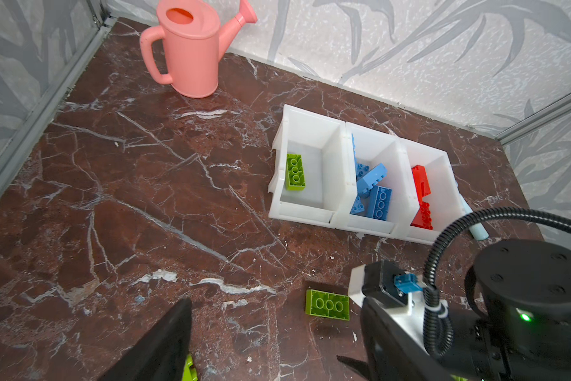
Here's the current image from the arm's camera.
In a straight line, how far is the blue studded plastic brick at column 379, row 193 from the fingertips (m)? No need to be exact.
About 0.37 metres.
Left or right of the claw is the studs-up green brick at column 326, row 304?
Right.
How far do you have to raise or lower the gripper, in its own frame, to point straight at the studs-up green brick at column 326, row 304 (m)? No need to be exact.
0.21 metres down.
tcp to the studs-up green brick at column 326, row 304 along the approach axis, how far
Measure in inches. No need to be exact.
About 6 inches.
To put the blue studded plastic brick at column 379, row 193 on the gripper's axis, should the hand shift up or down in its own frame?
Down.
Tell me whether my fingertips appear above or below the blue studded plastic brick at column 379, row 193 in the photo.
Below.
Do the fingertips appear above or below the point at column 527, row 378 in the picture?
Above.
